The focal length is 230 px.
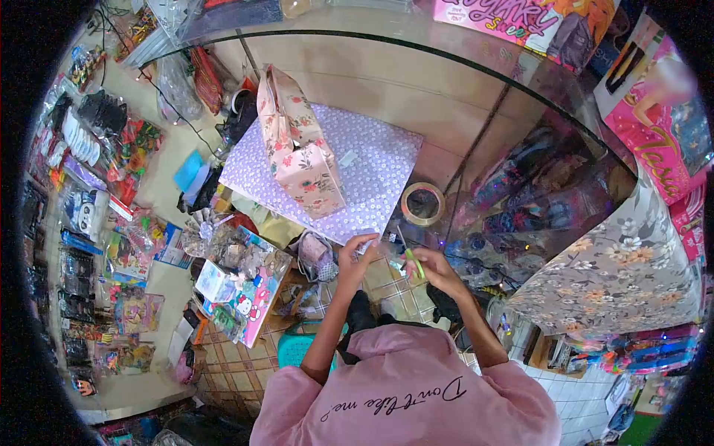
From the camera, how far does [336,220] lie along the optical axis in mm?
504

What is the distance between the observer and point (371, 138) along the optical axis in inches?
21.82

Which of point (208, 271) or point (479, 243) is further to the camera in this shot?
point (208, 271)

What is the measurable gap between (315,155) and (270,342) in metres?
1.551

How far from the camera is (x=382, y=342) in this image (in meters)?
0.441

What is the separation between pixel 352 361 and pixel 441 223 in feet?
1.701

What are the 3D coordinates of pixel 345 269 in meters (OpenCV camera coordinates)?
(-0.050, 0.091, 0.419)

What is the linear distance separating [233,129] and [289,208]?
0.319m

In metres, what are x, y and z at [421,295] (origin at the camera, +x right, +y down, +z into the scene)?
(0.329, 0.495, 1.435)

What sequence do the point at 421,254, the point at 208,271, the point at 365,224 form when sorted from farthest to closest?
the point at 208,271 > the point at 365,224 > the point at 421,254

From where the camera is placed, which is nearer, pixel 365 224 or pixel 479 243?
pixel 365 224

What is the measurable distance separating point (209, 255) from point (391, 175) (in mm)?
827

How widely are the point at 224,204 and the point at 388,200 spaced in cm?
93.2

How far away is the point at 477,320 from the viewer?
1.216 ft

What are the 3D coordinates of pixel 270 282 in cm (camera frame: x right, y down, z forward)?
(-46.0, 28.0, 94.1)

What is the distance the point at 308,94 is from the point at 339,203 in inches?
14.34

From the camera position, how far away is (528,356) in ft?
3.961

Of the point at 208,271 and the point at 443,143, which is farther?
the point at 208,271

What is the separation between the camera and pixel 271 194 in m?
0.525

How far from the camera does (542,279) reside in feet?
0.836

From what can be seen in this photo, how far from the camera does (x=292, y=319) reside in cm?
130.8

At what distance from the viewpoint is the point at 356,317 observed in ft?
4.468

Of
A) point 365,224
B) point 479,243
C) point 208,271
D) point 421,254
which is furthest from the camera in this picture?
point 208,271
